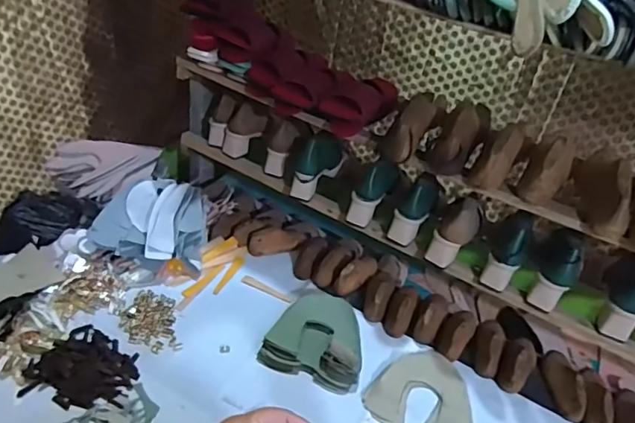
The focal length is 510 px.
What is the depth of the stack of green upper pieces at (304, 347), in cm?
93.3
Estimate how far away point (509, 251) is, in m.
0.92
